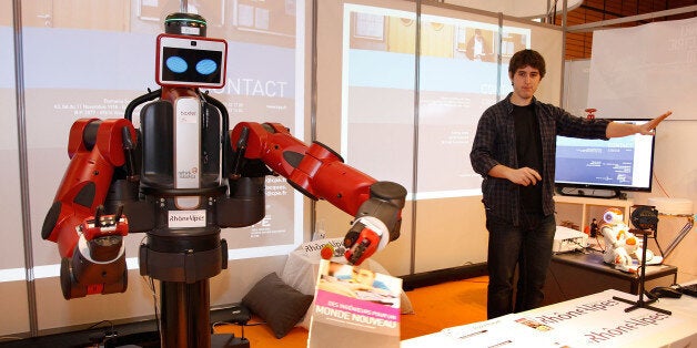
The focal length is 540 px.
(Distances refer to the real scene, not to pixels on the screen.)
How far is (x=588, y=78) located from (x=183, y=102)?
15.1 ft

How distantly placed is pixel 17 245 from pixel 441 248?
3.11m

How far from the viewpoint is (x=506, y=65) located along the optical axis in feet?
15.9

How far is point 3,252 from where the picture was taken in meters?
3.03

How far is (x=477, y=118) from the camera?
4.73 meters

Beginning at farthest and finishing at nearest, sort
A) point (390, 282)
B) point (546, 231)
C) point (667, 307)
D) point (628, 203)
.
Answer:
point (628, 203), point (546, 231), point (667, 307), point (390, 282)

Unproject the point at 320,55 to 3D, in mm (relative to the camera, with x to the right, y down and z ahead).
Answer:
(-203, -848, 3852)

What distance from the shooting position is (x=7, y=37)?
9.62 ft

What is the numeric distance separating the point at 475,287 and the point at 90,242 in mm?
3661

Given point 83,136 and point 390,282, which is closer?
point 390,282

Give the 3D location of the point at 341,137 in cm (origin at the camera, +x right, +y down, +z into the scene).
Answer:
(-5, -27, 400)

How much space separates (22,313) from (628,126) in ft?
11.1

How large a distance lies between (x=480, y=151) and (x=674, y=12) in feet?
9.72

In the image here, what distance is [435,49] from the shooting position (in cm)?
441

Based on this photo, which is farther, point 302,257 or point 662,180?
point 662,180

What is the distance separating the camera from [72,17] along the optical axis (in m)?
3.08

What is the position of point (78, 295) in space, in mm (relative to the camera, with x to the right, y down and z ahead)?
(-746, 336, 1481)

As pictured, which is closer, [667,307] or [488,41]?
[667,307]

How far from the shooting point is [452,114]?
15.0 ft

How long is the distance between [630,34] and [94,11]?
418 cm

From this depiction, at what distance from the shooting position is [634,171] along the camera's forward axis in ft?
14.3

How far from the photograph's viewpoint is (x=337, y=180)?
1.59 m

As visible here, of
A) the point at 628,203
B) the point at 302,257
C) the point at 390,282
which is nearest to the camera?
the point at 390,282
